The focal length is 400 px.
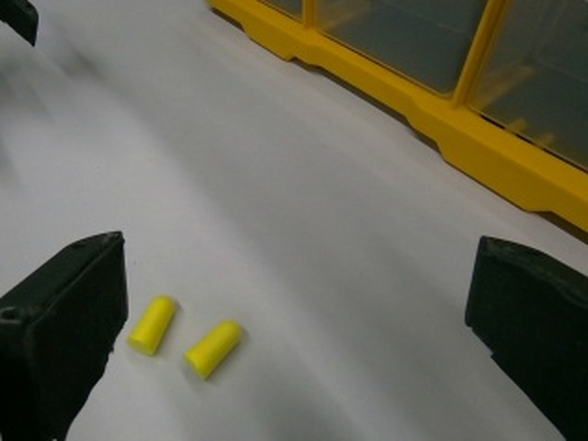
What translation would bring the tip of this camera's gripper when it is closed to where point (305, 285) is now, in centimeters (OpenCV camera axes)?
(0.7, 2.3, 6.9)

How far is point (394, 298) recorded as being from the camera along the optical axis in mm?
177

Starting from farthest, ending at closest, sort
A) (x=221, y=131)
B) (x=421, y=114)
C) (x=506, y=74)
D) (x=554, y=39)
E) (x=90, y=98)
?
(x=90, y=98) > (x=221, y=131) > (x=421, y=114) > (x=506, y=74) > (x=554, y=39)

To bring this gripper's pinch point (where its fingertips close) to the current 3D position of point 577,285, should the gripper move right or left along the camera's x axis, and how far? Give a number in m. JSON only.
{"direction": "right", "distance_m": 0.051}

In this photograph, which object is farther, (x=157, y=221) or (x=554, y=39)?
(x=157, y=221)

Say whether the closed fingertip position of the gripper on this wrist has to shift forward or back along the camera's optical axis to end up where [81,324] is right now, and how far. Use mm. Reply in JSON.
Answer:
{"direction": "back", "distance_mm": 44}

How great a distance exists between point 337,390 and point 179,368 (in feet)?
0.206

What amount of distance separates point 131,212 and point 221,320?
83 millimetres

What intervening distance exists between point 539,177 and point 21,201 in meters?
0.269

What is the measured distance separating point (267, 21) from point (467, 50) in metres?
0.151

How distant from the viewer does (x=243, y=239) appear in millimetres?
197

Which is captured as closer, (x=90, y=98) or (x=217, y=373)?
(x=217, y=373)

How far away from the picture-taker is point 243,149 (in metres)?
0.239

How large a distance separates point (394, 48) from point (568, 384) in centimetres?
20.3

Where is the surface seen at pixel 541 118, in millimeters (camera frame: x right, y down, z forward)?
(113, -47, 195)

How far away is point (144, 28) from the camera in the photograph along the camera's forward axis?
13.43 inches

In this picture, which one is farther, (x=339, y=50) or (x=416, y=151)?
(x=339, y=50)

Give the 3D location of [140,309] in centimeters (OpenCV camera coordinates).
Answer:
(-6.9, 4.0, 17.3)

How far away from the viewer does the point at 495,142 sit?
0.674ft

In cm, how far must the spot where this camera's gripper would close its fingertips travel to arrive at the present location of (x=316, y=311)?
7.0

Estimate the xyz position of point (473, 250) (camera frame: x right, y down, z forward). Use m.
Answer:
(0.083, 0.014, 0.194)

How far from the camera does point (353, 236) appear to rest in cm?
19.8

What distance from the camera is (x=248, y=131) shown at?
0.249m

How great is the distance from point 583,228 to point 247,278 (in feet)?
0.499

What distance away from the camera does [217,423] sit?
14.5 cm

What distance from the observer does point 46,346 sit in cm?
5.8

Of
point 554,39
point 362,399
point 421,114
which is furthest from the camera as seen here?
point 421,114
